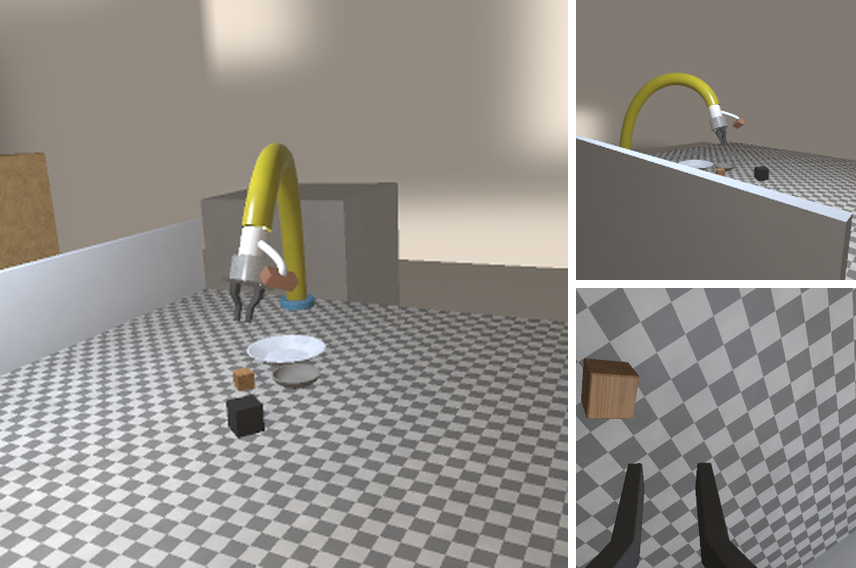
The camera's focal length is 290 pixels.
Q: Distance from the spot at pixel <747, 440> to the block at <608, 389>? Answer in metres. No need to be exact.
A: 0.17 m.
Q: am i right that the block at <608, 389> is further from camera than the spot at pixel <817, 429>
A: No.
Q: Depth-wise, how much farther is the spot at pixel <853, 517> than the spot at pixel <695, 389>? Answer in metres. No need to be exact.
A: 0.29 m.
